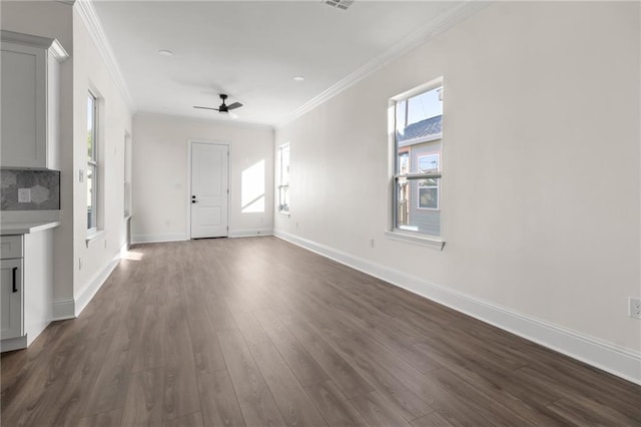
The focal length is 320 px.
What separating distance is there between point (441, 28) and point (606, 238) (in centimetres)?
235

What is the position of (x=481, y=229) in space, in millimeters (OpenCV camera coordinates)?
(1419, 137, 2793)

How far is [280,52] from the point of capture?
12.6 feet

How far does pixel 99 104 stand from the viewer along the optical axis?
388 cm

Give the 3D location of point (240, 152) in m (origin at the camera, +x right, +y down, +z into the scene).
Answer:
(-1.93, -1.47, 7.67)

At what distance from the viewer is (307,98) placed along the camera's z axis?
5.66m

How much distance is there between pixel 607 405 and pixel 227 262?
14.6 feet

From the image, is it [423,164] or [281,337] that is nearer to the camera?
[281,337]

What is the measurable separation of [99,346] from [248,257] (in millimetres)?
3152

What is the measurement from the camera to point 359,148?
4516 millimetres

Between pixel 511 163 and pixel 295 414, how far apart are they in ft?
7.82

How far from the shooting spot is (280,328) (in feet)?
8.39

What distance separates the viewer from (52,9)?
2598 millimetres

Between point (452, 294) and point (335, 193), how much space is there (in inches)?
104

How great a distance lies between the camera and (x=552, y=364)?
6.69 ft

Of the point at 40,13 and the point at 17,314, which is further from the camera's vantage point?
the point at 40,13

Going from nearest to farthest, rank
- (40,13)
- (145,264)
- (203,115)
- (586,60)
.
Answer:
(586,60)
(40,13)
(145,264)
(203,115)

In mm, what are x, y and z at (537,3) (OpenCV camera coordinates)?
(1615, -1562, 2355)

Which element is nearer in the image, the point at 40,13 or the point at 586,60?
the point at 586,60

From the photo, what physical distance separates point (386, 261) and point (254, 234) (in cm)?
463

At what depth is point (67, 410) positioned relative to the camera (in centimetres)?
156

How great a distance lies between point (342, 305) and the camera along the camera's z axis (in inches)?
122

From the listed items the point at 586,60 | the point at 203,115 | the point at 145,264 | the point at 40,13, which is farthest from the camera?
the point at 203,115
